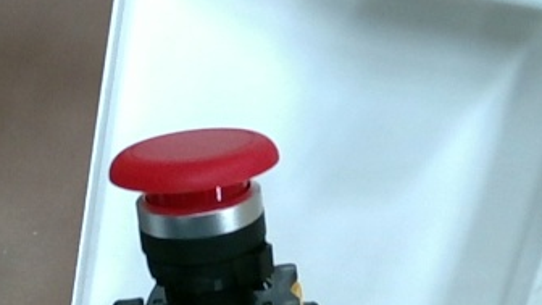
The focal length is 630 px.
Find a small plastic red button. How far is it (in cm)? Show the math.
Location: (191, 171)
Edges: (114, 183), (278, 159)
Span in the image = √((278 - 114)² + (183 - 159)²) = 166 px
True span ≈ 3.8 cm
Depth = focal length × true span / span in the image = 630 × 3.8 / 166 = 14.4 cm
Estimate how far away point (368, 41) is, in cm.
21.2
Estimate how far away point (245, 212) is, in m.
0.141
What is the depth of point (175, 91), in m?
0.237
